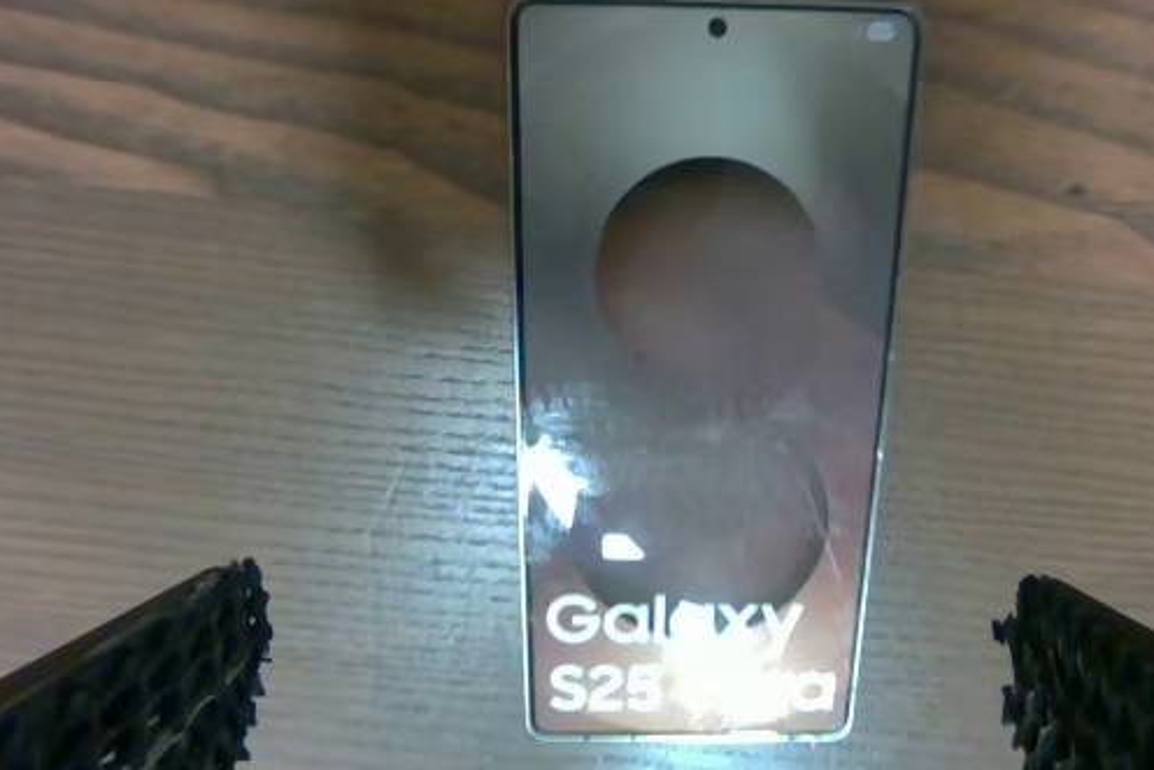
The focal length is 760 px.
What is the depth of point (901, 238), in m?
0.16
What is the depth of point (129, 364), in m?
0.16
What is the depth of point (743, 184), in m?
0.15
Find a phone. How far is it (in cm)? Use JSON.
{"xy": [717, 108], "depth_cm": 14.2}
